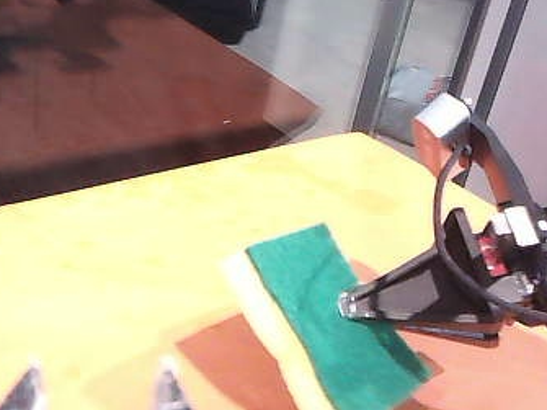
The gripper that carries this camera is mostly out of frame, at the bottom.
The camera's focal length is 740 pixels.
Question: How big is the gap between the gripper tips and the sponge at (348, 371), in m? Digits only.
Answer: 0.321

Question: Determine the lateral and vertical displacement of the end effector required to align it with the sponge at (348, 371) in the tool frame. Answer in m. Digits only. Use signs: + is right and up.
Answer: [0.098, -0.229]

